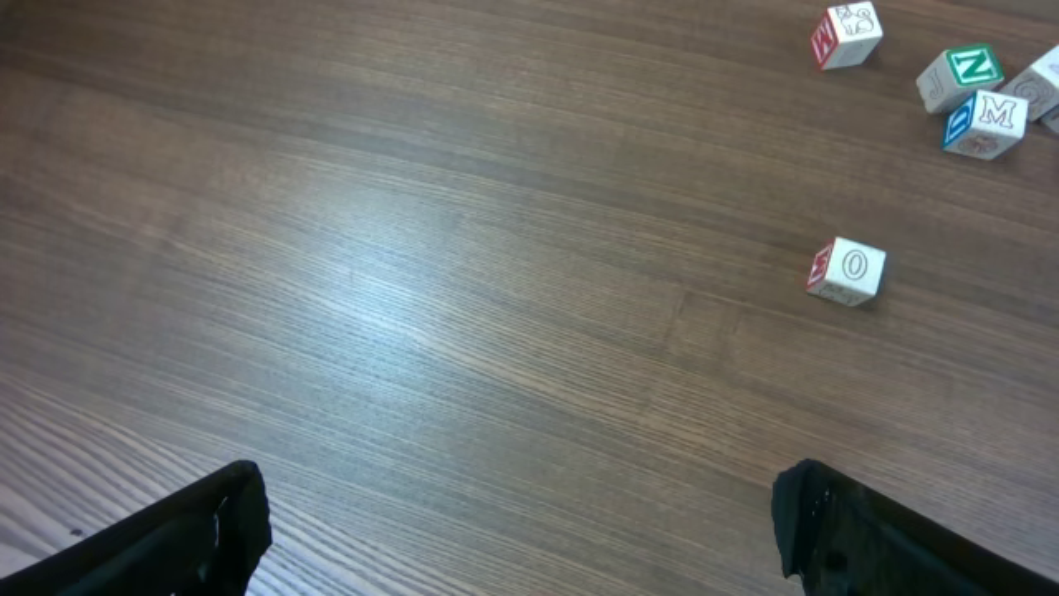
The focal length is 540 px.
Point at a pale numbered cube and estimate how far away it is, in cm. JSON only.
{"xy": [987, 121], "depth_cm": 35.3}
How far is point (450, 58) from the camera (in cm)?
42.9
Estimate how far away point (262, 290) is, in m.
0.382
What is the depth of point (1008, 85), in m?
0.374
